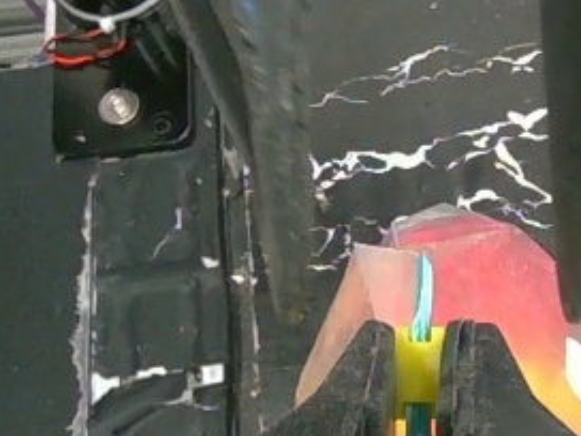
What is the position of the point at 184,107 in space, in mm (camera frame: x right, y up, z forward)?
(-50, 55, 482)

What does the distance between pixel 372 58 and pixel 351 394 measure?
0.385 m

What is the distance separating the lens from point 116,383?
44.5 centimetres

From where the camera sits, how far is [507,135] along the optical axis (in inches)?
17.70

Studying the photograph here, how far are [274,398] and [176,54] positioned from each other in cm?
18.4

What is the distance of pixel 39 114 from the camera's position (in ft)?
1.652

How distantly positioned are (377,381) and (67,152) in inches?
15.54

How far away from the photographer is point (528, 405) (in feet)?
0.335

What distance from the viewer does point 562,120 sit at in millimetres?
158

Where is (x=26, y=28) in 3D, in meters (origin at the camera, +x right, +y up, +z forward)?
(-0.133, 0.099, 0.521)

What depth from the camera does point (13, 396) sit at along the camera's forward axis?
0.452 m

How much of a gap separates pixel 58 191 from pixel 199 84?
0.087 m

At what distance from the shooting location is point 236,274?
0.453 metres

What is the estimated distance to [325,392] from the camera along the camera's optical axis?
0.370 feet

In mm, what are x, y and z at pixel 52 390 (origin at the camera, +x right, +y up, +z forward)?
(-105, -79, 449)

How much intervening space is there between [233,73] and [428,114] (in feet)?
1.088

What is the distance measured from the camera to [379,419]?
104mm

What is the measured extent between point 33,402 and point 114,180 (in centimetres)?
11.2
